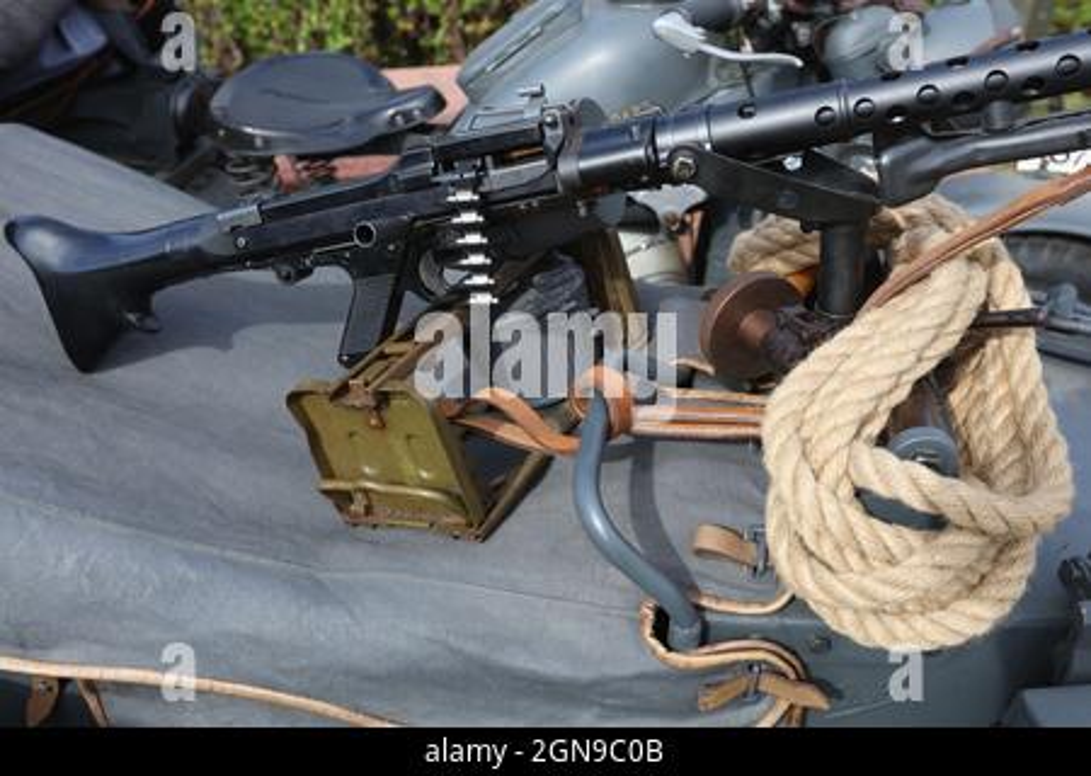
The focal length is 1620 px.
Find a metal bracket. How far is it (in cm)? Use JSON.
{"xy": [781, 187], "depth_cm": 150.1}
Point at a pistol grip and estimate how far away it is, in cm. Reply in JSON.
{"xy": [369, 316], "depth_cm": 172.3}
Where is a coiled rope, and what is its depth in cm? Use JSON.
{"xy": [852, 454], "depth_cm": 139.3}
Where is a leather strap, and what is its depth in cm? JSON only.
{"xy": [621, 415], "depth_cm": 154.8}
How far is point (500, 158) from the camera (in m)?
1.588
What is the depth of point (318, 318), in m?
2.062
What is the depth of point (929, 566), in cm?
138.1
